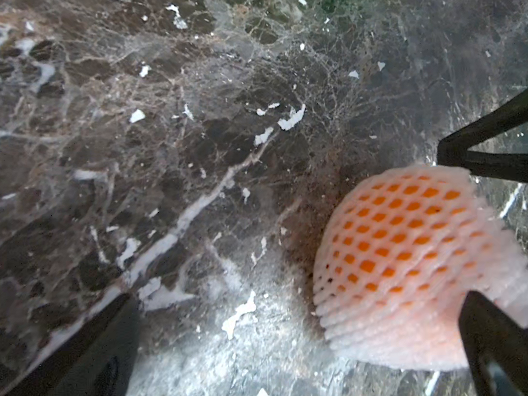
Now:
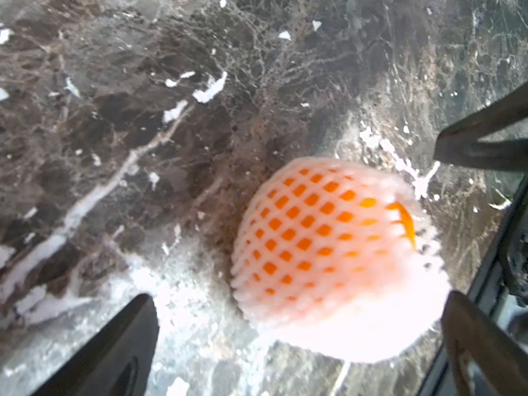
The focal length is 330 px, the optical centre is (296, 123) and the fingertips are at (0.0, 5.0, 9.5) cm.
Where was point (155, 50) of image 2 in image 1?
[249, 84]
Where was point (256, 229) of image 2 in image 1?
[338, 241]
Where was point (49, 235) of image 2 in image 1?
[165, 233]
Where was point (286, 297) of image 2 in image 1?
[374, 303]
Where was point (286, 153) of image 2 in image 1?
[357, 180]
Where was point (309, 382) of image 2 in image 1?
out of view
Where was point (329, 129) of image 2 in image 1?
[396, 162]
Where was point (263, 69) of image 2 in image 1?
[335, 103]
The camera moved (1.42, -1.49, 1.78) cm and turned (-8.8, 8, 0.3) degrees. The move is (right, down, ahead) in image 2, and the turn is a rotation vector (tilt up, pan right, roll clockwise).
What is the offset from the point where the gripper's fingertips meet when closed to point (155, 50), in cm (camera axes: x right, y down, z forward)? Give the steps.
Match in image 1: (249, 84)
Lens distortion: small
With the camera's turn undone = (249, 84) rotated by (8.8, -8, -0.3) degrees = (198, 29)
Parallax in x = 198 − 155 = 43 px
Pixels from centre = 198 − 296 = -98 px
Depth = (focal length × move right − pixels from centre × move ahead) ÷ parallax = (330 × 1.42 − (-98) × 1.78) ÷ 43 = (468.6 − (-174.44)) ÷ 43 = 643.04 ÷ 43 = 15.0 cm
Right of the camera ≈ -6.4 cm
Down from the camera ≈ -3.1 cm
From the fingertips = (right, down, depth) − fingertips = (-6.4, -3.1, 15.0) − (0.0, 5.0, 9.5) = (-6.4, -8.1, 5.5) cm
Between the fingers? no
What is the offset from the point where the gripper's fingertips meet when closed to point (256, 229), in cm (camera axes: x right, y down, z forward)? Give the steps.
Match in image 1: (338, 241)
Lens distortion: small
With the camera's turn undone = (338, 241) rotated by (8.8, -8, -0.3) degrees = (291, 186)
Parallax in y = 186 − 229 = -43 px
Pixels from centre = 186 − 123 = 63 px
Depth = (focal length × move down − pixels from centre × move ahead) ÷ parallax = (330 × (-1.49) − 63 × 1.78) ÷ (-43) = (-491.7 − 112.14) ÷ (-43) = -603.84 ÷ (-43) = 14.0 cm
Right of the camera ≈ -1.7 cm
Down from the camera ≈ 4.2 cm
From the fingertips = (right, down, depth) − fingertips = (-1.7, 4.2, 14.0) − (0.0, 5.0, 9.5) = (-1.7, -0.8, 4.5) cm
Between the fingers? no
